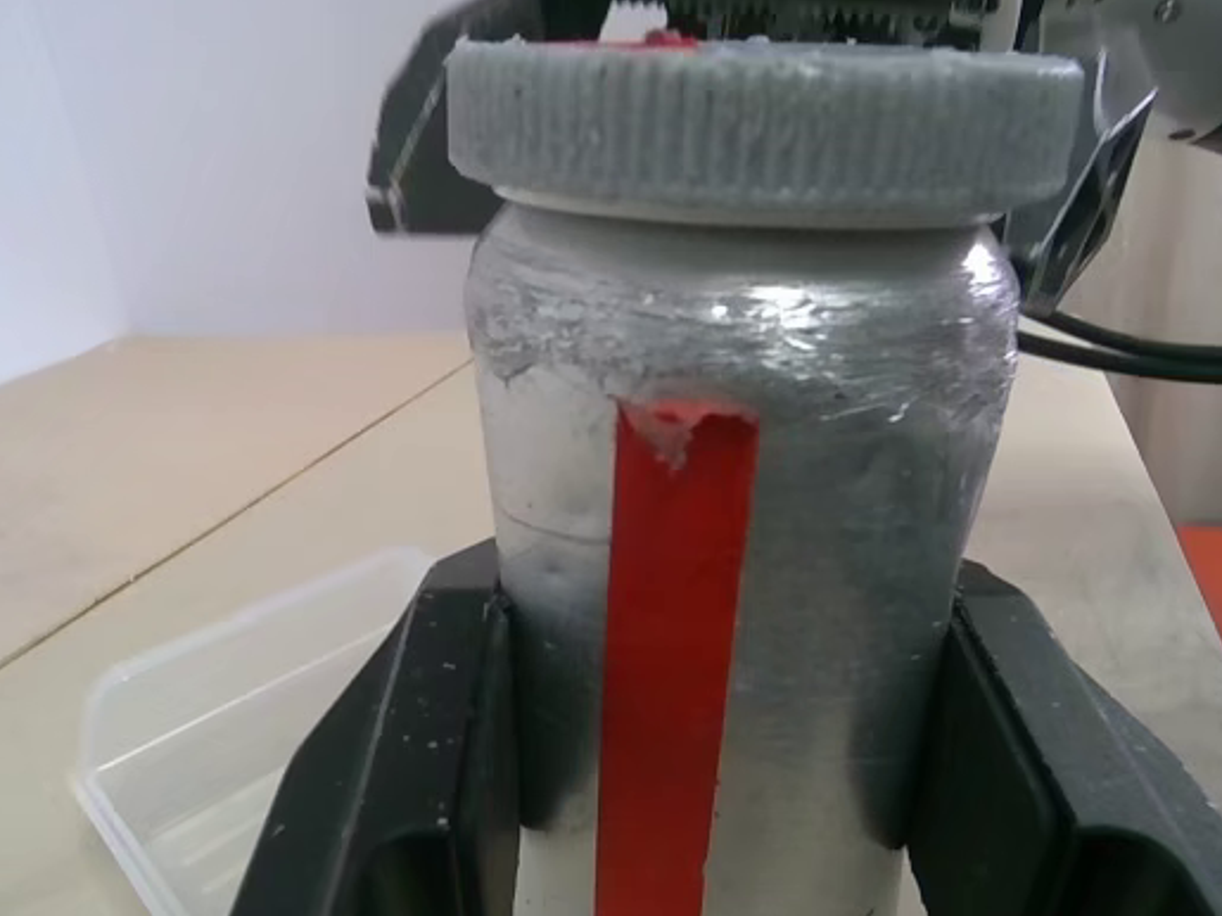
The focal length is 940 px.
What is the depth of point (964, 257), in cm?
6.6
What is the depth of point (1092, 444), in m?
0.399
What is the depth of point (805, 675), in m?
0.069
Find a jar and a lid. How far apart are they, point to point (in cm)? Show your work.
Jar: at (732, 627), depth ≈ 6.7 cm
Lid: at (762, 124), depth ≈ 5.8 cm
Gap in the image plane ≈ 3.2 cm
Depth gap = 6.7 − 5.8 = 0.9 cm
Straight-line distance = √(gap in the image plane² + depth gap²) = √(3.2² + 0.9²) = 3.3 cm
